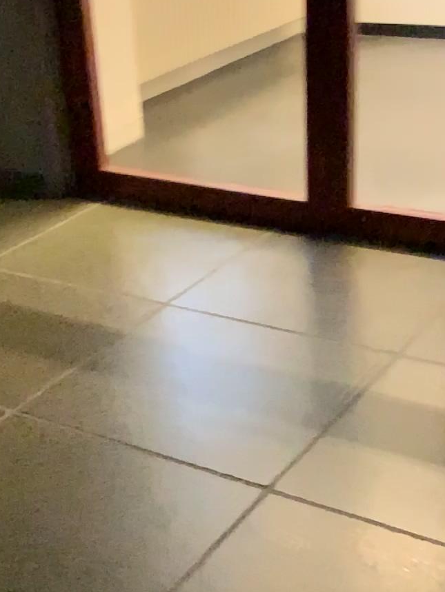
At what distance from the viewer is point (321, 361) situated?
2817mm

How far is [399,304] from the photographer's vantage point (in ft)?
10.2

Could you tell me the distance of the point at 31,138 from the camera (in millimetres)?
4116

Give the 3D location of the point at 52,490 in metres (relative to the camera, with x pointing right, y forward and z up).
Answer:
(-0.37, 2.35, -0.42)

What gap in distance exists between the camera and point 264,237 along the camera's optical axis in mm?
3653

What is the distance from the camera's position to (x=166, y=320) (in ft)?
10.2

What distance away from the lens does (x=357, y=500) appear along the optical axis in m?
2.26

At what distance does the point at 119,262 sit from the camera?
3.51m

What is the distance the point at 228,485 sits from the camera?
234 centimetres

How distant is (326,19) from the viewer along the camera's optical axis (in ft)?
11.0
